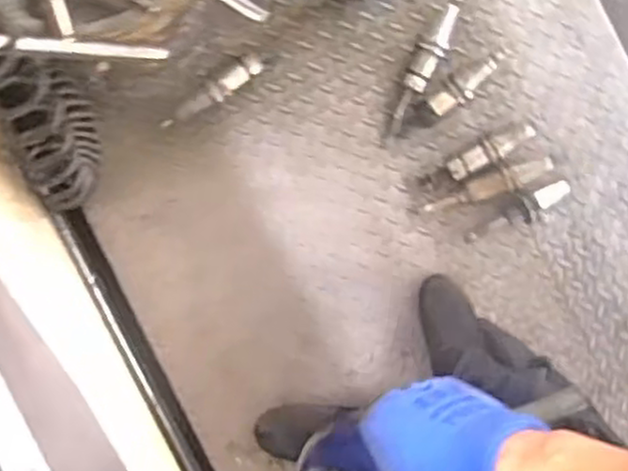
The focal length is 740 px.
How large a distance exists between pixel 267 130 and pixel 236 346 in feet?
1.192

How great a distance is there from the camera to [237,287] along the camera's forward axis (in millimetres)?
1260

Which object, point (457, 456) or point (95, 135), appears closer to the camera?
point (457, 456)

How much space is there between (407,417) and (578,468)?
3.65 inches

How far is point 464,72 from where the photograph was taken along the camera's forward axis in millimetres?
1214

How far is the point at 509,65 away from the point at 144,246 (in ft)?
2.255

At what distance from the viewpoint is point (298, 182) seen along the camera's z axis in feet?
4.119

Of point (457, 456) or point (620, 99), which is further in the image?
point (620, 99)

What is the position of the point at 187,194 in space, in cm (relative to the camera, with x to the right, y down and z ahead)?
(-20.7, -7.0, 123.4)

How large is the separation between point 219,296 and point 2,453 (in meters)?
0.541

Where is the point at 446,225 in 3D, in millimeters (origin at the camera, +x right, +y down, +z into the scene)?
(228, -19, 1257)

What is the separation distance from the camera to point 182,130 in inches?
48.09

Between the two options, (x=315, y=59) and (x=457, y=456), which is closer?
(x=457, y=456)

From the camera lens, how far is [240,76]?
1205mm

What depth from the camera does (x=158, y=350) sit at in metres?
1.241

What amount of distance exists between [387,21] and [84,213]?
598mm

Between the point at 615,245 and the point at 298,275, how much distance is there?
1.818 ft

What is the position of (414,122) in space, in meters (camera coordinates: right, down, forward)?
(0.171, -0.193, 1.229)

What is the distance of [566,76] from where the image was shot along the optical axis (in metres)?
1.234

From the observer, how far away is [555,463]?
37.8cm

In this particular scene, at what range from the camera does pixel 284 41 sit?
125.7 cm
